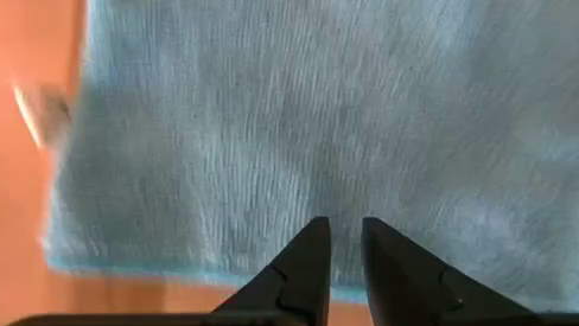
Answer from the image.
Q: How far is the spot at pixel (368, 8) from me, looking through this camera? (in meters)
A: Approx. 0.126 meters
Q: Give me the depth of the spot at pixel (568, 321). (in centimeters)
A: Approx. 3.3 centimeters
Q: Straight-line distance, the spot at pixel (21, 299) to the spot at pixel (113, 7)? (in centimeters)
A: Approx. 10.5 centimeters
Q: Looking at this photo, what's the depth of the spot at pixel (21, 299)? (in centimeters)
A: Approx. 13.6 centimeters
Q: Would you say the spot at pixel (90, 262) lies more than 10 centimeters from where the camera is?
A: Yes
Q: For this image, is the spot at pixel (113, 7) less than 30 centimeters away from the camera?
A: Yes
